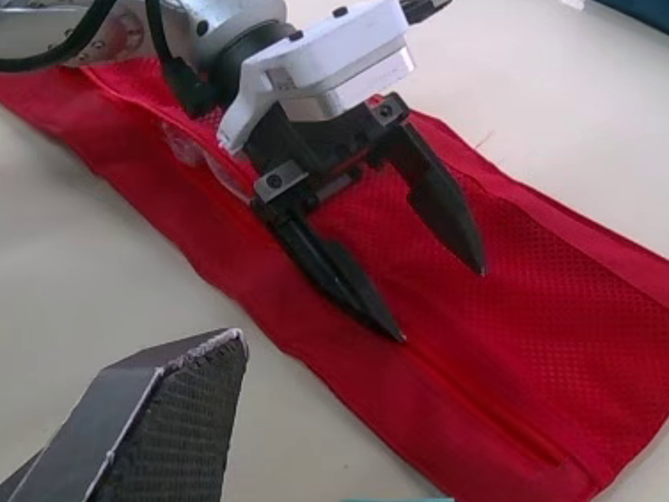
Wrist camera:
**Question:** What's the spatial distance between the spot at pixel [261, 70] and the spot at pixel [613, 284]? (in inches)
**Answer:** The distance separating the spot at pixel [261, 70] and the spot at pixel [613, 284] is roughly 7.6 in.

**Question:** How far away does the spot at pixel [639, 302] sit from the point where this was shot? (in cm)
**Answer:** The distance from the camera to the spot at pixel [639, 302] is 31.8 cm.

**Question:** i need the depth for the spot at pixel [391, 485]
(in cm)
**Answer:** Relative to the camera, the spot at pixel [391, 485] sits at a depth of 24.8 cm.

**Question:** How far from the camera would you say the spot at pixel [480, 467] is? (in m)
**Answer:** The spot at pixel [480, 467] has a depth from the camera of 0.249 m.

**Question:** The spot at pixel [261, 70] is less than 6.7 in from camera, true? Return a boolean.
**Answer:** False

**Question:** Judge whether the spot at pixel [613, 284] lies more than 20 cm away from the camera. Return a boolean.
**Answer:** True

